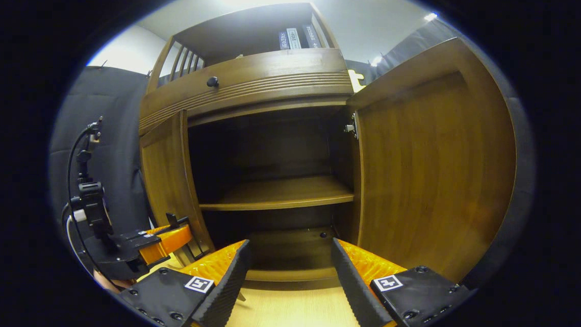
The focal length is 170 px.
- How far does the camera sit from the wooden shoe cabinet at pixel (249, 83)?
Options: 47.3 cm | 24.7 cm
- 24.7 cm
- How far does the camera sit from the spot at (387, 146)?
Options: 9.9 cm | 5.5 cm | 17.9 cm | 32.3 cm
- 17.9 cm
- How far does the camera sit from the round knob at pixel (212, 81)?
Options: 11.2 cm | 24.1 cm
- 24.1 cm
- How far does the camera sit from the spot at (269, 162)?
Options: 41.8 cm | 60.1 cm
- 60.1 cm
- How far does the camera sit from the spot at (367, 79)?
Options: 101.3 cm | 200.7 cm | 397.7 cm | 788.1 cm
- 101.3 cm
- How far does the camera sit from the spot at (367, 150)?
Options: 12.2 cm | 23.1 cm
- 23.1 cm
